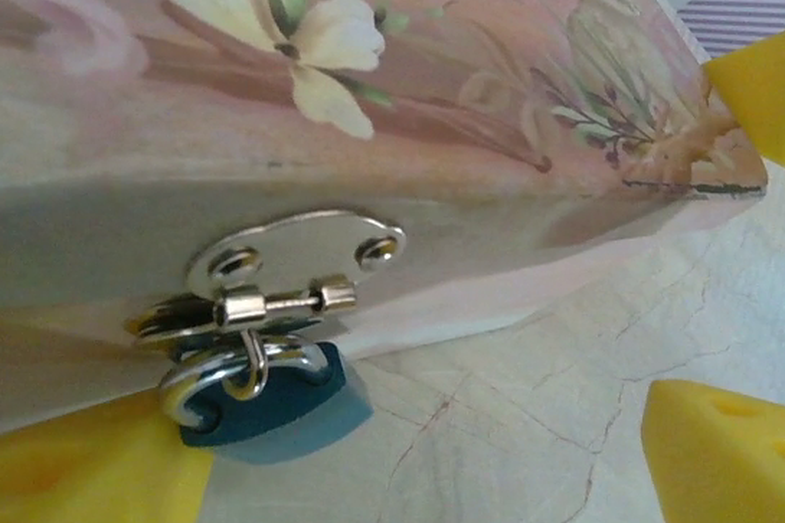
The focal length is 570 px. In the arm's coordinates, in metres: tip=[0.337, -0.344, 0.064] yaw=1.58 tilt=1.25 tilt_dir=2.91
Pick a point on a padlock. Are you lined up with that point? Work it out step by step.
Padlock: at (281, 412)
Spot straight below the gripper: (306, 474)
Error right in the image: about -0.025 m
Error up in the image: about -0.005 m (as if seen from straight overhead; perspective puts the point's pixel above the landing spot)
Image right, in the arm's axes = (cos(yaw), sin(yaw)) = (cos(1.58), sin(1.58)) = (-0.009, 1.000)
Image up, in the arm's axes = (-sin(yaw), cos(yaw)) = (-1.000, -0.009)
Move = error right * image right + error up * image up = -0.025 * (-0.009, 1.000) + (-0.005) * (-1.000, -0.009) = (0.005, -0.025) m
Target = tip + move = (0.337, -0.344) + (0.005, -0.025) = (0.342, -0.369) m
Distance to move = sqrt(0.005^2 + (-0.025)^2) = 0.025 m
Lined up (within 0.02 m)? 0.025 >= 0.02, so no
